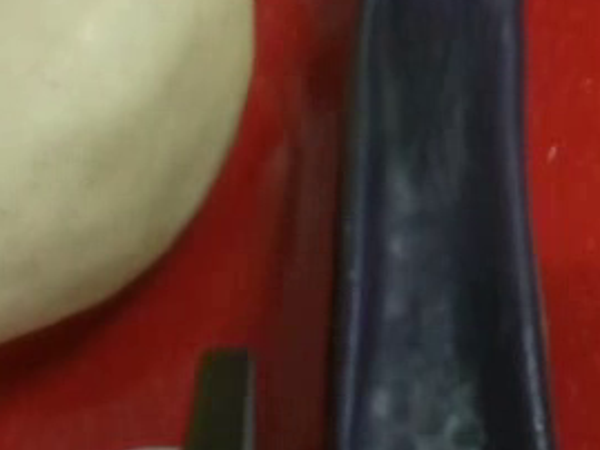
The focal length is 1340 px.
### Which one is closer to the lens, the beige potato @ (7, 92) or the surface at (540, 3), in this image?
The beige potato @ (7, 92).

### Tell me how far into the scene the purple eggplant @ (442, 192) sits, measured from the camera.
About 8.7 inches.

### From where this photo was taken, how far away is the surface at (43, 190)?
About 8.0 inches.

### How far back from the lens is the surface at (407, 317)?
About 8.4 inches.

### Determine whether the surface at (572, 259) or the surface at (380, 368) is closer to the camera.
The surface at (380, 368).

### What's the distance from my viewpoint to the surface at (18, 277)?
About 8.4 inches.

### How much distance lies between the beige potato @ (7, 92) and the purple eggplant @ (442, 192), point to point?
About 2.8 inches.

